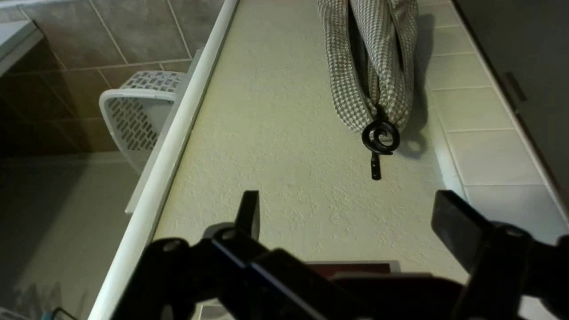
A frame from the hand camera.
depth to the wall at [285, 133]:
0.61 meters.
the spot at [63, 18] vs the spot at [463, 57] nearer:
The spot at [463, 57].
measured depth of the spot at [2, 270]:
1.55 meters.
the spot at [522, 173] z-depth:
0.46 meters.
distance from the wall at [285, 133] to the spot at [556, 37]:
0.62 meters.
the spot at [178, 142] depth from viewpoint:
0.62 meters.
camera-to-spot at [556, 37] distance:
0.70 meters.
